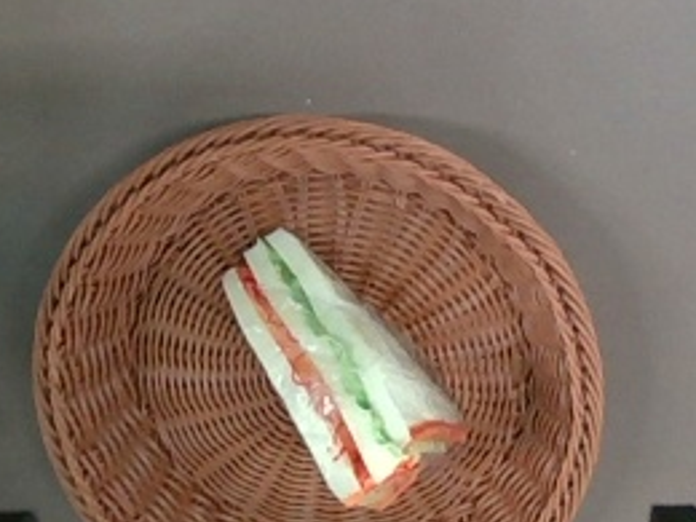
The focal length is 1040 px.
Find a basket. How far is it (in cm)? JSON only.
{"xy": [183, 464], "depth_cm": 59.2}
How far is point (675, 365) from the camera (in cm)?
57.6
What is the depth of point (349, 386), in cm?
47.9
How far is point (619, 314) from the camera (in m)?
0.570
